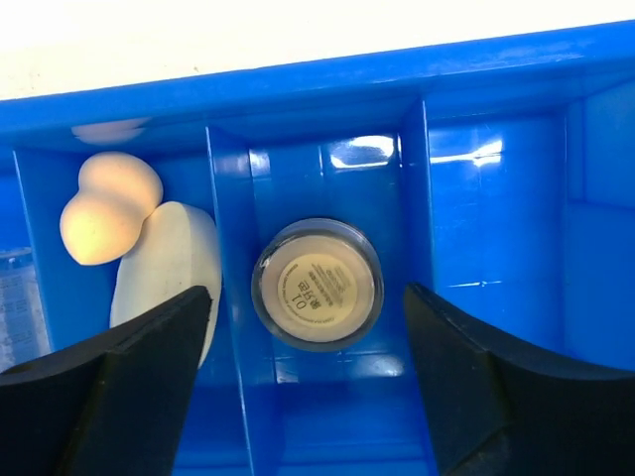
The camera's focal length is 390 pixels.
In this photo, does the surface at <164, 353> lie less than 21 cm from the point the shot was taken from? Yes
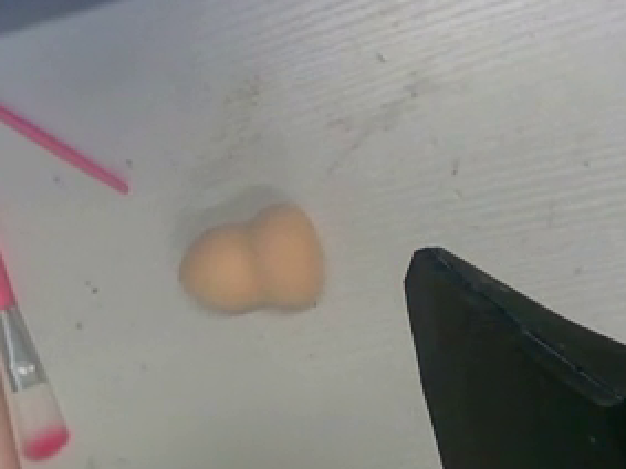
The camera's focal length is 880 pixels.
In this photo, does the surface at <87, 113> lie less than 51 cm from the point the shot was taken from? Yes
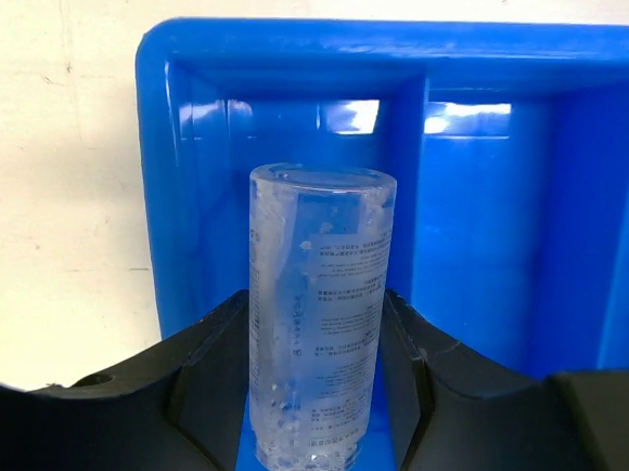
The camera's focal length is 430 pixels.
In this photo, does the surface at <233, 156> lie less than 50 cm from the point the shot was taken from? Yes
